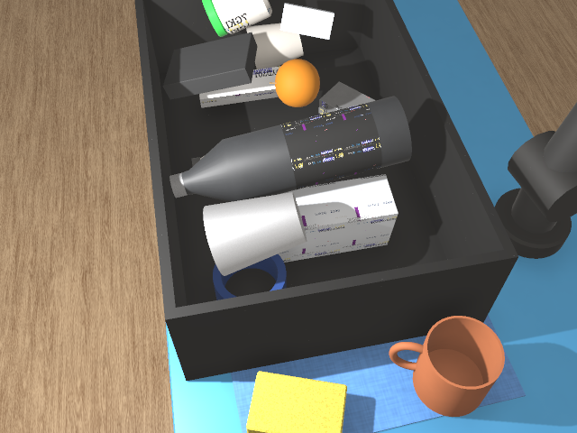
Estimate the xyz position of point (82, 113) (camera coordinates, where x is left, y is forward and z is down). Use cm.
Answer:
(63.6, 196.9, -31.9)

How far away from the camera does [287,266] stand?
2.991ft

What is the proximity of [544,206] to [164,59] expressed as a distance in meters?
0.68

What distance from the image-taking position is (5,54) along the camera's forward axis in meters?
2.13

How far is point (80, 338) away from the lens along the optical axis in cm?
152.2

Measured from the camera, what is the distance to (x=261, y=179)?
80.4 centimetres

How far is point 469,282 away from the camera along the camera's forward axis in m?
0.75

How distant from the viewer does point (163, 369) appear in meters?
1.48

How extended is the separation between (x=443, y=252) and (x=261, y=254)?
0.30m

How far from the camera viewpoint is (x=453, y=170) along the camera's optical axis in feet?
2.76

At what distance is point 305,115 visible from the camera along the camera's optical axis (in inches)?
42.95

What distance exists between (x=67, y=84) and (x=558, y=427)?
1775 millimetres

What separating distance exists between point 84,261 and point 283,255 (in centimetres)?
92.0

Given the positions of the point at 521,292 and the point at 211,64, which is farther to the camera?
the point at 211,64

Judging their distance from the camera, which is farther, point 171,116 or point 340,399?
point 171,116

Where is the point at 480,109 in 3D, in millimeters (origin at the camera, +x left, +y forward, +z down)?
(-333, 1105, -185)

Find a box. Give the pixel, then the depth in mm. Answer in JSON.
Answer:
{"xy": [211, 66], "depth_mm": 964}

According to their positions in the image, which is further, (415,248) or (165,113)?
(165,113)
